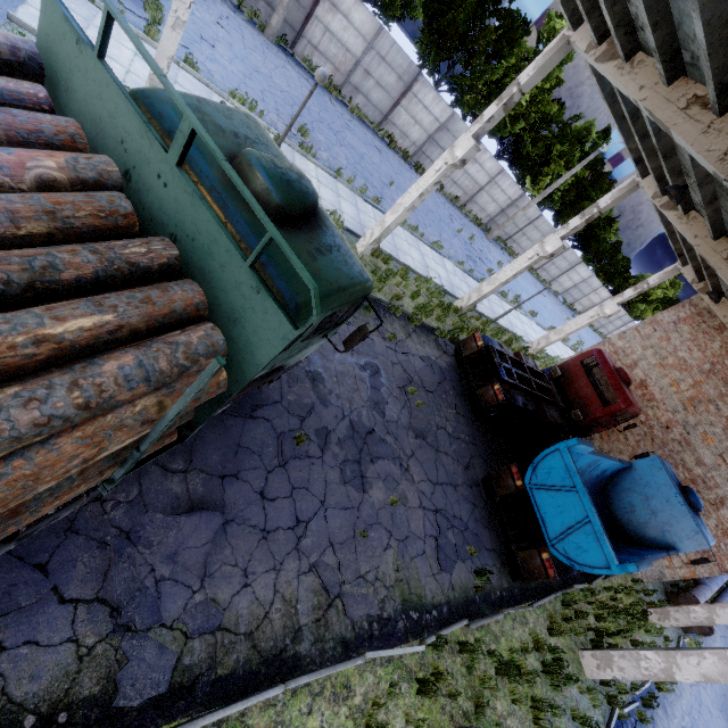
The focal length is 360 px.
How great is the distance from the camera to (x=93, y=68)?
2.84 meters

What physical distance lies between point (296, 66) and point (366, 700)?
23.7 meters

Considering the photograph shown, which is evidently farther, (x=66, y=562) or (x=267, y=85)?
(x=267, y=85)

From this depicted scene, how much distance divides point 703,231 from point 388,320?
947 centimetres

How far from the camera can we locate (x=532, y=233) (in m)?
31.1

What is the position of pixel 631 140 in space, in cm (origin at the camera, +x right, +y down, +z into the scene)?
(801, -669, 1089)

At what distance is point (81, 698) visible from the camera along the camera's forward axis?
385 centimetres

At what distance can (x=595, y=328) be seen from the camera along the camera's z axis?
46.2m

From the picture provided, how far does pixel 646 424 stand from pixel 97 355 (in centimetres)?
2067

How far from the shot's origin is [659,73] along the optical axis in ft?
21.3

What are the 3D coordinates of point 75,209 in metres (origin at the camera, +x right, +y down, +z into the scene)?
(-1.90, -1.02, 2.40)

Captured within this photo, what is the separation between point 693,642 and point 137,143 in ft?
81.5

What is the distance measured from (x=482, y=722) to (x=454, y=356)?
10.2 metres

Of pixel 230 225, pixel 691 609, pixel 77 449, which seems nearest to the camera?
pixel 77 449

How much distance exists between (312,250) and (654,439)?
1890 cm

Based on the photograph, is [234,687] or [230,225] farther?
[234,687]

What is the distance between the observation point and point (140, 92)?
3.53 metres

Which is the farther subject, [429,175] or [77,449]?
[429,175]

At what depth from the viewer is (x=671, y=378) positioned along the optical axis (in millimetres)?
16422

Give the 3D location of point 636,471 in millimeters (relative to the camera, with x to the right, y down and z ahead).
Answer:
(9163, 3615, 12242)

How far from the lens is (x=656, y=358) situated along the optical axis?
17.0 metres

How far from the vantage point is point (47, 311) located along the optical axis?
6.69 feet

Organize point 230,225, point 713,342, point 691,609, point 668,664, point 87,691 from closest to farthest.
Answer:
point 230,225, point 87,691, point 668,664, point 691,609, point 713,342
